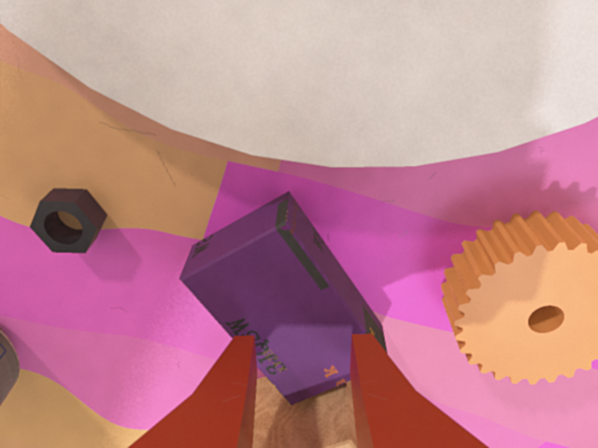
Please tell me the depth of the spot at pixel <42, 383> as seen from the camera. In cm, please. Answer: 21.5
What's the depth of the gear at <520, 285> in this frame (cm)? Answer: 16.0
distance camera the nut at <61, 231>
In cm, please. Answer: 17.4
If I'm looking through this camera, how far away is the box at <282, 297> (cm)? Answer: 16.3
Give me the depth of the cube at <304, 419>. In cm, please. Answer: 18.0
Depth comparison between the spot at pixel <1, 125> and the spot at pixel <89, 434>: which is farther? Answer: spot at pixel <89, 434>
